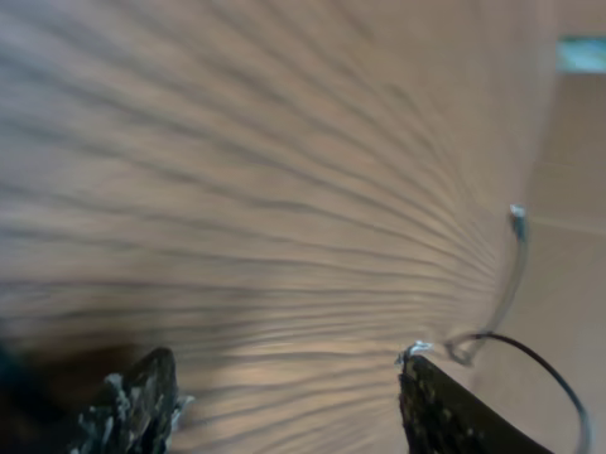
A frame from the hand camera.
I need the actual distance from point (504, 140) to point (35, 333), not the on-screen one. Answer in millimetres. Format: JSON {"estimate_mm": 397}
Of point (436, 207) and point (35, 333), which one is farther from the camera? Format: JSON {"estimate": "point (436, 207)"}
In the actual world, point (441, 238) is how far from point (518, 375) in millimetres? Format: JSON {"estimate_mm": 360}
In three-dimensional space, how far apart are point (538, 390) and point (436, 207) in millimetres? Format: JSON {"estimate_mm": 399}
